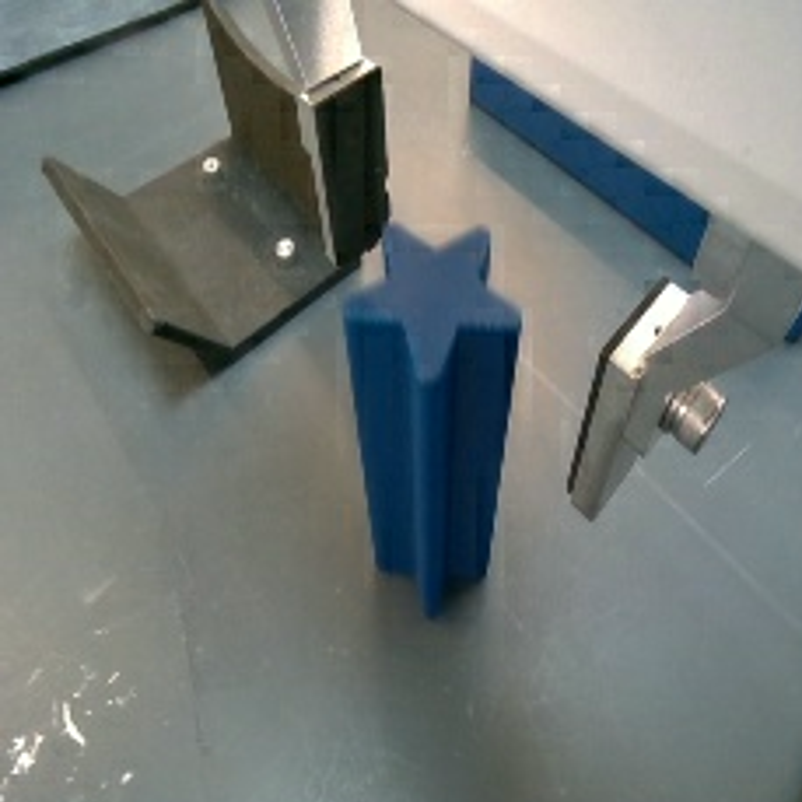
**Would a 20 mm slot accommodate the tall blue star-profiled prism at pixel (432, 348) widthwise?**
No.

